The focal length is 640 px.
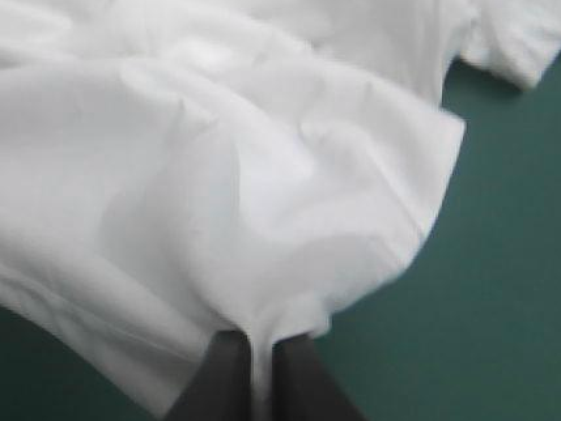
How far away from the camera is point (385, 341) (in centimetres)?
28.2

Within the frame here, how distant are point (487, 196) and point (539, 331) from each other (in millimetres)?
62

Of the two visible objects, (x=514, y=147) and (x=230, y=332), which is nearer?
(x=230, y=332)

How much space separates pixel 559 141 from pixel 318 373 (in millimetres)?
239

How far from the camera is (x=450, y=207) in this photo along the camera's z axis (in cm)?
29.2

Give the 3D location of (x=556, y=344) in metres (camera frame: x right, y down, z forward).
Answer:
(0.118, 0.058, 0.287)

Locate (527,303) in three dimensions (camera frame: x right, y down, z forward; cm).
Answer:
(10.7, 4.1, 28.8)

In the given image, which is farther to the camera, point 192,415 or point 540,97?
point 540,97

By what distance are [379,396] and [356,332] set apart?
28 millimetres

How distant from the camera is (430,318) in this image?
0.28 metres

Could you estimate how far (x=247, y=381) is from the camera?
0.329 ft

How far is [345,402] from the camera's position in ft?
0.30

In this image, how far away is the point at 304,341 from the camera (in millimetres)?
113

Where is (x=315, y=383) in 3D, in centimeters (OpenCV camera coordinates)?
(0.5, 2.6, 9.7)

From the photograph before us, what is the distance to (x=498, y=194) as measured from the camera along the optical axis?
295mm

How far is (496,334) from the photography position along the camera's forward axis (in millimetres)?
285

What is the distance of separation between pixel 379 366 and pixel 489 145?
11.1 centimetres

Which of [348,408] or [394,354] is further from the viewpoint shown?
[394,354]

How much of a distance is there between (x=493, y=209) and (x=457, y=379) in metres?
0.08

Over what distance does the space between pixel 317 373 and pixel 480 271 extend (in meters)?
0.21

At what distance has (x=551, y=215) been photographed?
0.29 meters
